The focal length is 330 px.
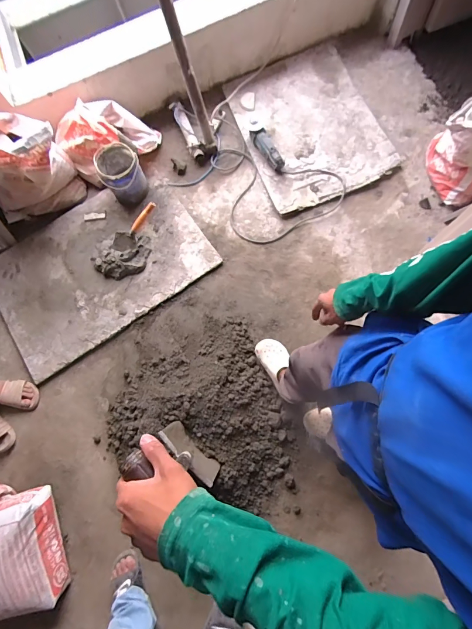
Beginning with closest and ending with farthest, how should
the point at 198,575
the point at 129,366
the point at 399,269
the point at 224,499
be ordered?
1. the point at 198,575
2. the point at 399,269
3. the point at 224,499
4. the point at 129,366

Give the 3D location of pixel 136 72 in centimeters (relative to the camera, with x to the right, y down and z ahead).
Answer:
(-44.7, -108.7, 150.7)

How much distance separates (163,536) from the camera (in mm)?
310

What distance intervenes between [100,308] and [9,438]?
59.1 centimetres

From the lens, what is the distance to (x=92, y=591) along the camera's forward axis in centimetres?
114.7

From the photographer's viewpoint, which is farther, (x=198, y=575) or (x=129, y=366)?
(x=129, y=366)

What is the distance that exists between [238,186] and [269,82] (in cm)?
56.4

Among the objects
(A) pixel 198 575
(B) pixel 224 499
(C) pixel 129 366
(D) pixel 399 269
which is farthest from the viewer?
(C) pixel 129 366

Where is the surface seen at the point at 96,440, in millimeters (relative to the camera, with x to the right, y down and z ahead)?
(-533, 479, 1278)

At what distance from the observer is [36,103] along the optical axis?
4.433ft

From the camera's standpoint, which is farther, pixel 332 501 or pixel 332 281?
pixel 332 281

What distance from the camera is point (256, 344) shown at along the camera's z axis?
4.171ft

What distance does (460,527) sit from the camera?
250 millimetres

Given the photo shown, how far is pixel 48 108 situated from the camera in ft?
4.509

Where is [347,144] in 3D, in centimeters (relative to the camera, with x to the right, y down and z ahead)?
(51.2, -78.1, 153.8)

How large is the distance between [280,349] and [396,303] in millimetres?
770

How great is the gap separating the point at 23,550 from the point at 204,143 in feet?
5.472

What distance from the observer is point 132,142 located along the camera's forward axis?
4.753 feet

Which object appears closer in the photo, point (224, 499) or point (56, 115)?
point (224, 499)

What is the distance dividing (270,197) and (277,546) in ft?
4.587

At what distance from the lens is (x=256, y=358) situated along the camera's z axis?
1.297 meters

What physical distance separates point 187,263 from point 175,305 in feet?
0.611

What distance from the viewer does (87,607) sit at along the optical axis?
113.0 cm
